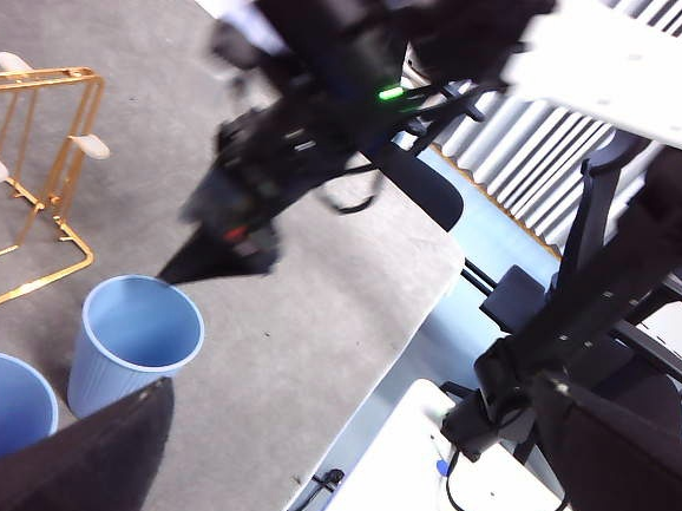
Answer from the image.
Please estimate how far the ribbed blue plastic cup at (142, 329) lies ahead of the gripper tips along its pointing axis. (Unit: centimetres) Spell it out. twenty-seven centimetres
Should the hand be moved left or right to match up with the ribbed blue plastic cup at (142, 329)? left
